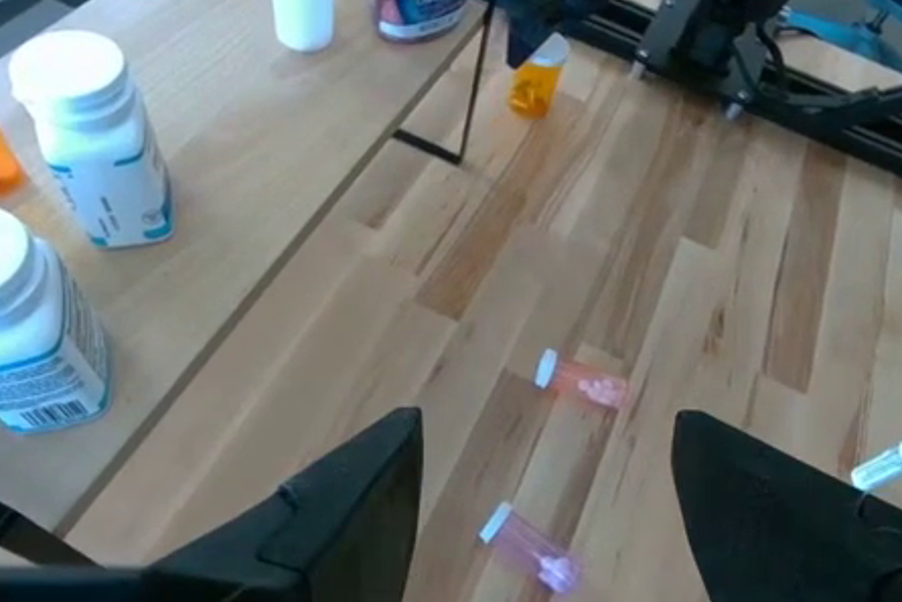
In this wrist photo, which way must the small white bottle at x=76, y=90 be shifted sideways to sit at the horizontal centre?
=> right
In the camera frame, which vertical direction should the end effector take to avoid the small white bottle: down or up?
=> down
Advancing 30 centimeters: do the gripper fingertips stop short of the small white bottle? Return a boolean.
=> false
